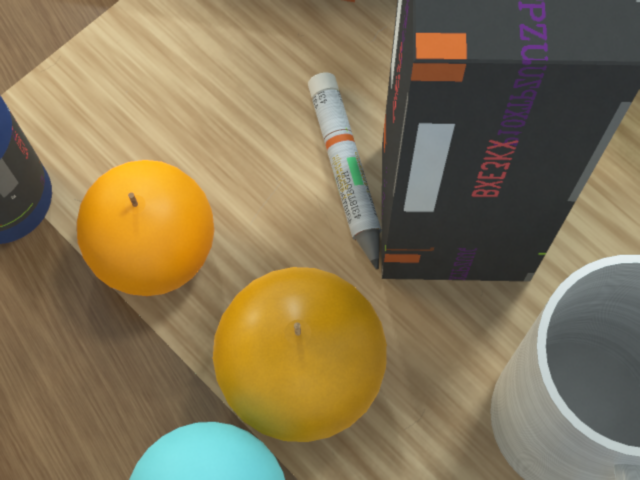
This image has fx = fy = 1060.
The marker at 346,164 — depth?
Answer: about 50.7 cm
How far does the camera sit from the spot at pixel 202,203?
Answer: about 47.1 cm
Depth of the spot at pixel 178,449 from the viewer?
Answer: about 41.6 cm
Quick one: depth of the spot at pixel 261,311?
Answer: about 42.9 cm
